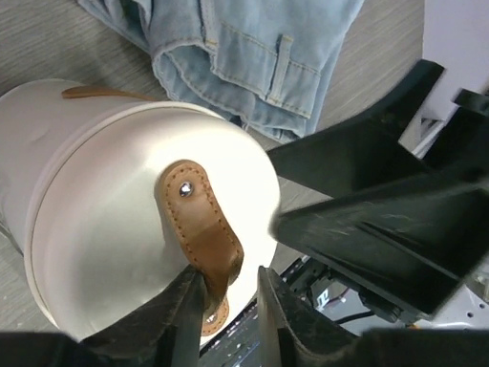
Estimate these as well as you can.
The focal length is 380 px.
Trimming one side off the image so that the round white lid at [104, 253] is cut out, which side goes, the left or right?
left
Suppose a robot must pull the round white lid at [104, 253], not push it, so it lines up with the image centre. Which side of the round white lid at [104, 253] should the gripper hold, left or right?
right
